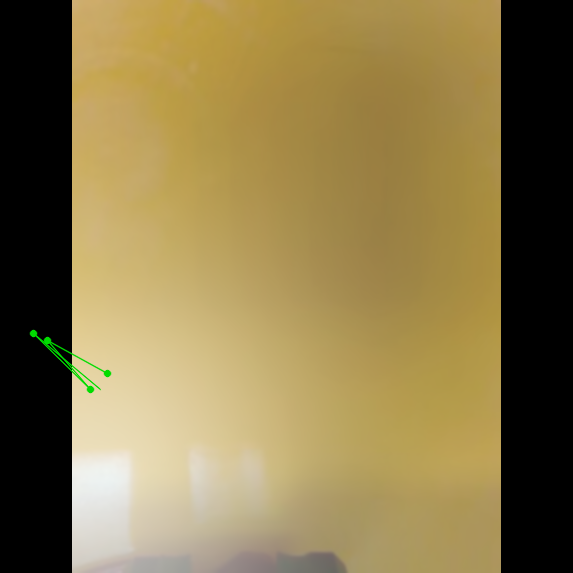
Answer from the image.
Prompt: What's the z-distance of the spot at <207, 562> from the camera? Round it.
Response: 10 centimetres or so.

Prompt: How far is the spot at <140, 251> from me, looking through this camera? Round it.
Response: Approximately 8 centimetres.

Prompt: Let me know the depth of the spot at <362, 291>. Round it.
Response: Around 8 centimetres.

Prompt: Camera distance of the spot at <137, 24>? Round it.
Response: Approximately 6 centimetres.

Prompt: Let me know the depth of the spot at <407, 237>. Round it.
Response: I'd estimate 8 centimetres.

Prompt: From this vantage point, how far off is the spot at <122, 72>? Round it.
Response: 7 centimetres.

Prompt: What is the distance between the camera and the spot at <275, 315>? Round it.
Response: Around 8 centimetres.

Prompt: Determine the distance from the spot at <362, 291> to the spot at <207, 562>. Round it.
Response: 5 centimetres or so.

